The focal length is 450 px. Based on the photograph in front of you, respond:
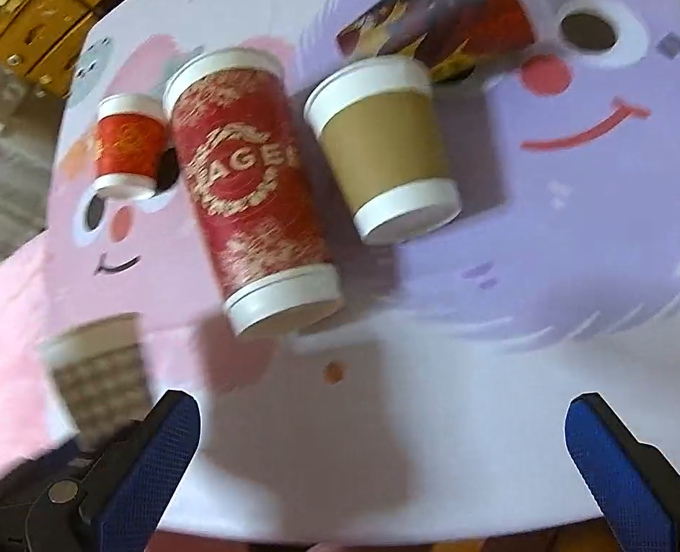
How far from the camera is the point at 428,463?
0.273 m

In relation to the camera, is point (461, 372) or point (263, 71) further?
point (263, 71)

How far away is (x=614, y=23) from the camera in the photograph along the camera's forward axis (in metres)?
0.267

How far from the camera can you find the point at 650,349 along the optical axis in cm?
22.5

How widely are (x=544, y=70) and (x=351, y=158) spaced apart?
17.1 centimetres

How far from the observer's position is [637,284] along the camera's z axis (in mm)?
236

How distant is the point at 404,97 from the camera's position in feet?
0.839

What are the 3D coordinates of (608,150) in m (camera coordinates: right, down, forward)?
(0.183, -0.087, 0.257)

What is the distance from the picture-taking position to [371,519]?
0.924 feet

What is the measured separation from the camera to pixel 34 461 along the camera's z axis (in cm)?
19.5

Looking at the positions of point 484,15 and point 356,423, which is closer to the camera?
point 484,15

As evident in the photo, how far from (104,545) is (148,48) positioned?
62.7 cm

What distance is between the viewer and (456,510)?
0.259 m

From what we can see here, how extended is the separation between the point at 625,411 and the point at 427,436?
131mm

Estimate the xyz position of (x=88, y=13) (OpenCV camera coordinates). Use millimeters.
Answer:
(-758, -758, 975)

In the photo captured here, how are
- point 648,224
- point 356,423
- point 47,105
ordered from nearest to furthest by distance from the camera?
point 648,224 < point 356,423 < point 47,105

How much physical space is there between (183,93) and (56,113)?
5.055 ft

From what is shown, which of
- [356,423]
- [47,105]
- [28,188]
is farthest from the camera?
[28,188]

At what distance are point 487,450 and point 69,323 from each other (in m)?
0.481

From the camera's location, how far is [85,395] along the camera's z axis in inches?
9.85

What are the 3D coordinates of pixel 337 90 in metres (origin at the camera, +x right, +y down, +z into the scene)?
(-0.003, -0.117, 0.264)

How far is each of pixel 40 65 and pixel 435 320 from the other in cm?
152.1

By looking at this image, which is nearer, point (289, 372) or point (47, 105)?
point (289, 372)
